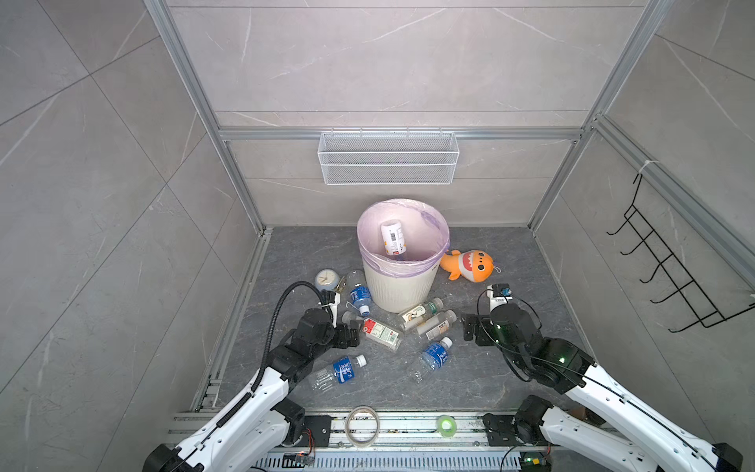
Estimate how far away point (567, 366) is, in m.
0.490
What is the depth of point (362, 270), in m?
0.904
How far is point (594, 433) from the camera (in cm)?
56.6
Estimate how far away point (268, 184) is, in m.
1.100
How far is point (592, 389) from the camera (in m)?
0.466
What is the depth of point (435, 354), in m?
0.822
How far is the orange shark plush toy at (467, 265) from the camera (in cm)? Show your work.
Real size ~ 11.2 cm
Edges: (467, 249), (467, 281)
Size in the image = 281 - 249 = 32 px
Focal length ~ 290 px
Depth = focal length * real size / size in the image = 290 * 11.2 / 32 = 101.5 cm
